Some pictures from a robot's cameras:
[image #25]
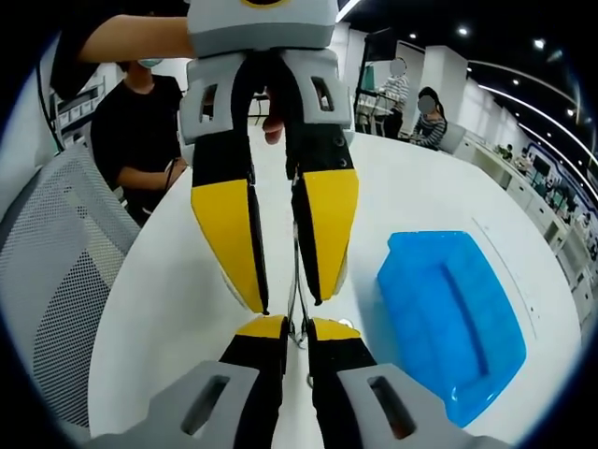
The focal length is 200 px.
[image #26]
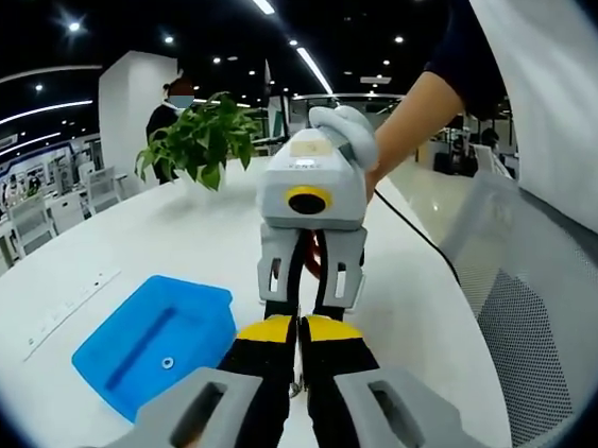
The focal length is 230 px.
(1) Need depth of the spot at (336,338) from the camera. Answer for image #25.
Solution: Looks like 8.1 cm.
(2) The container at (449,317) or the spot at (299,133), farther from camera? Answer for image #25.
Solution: The container at (449,317), I'd say.
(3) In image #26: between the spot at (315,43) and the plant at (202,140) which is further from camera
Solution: The spot at (315,43), it's more distant.
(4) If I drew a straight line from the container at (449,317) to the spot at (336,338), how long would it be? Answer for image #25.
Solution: Estimated: 15.4 cm.
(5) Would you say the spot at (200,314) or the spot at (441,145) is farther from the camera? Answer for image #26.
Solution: The spot at (441,145), I'd say.
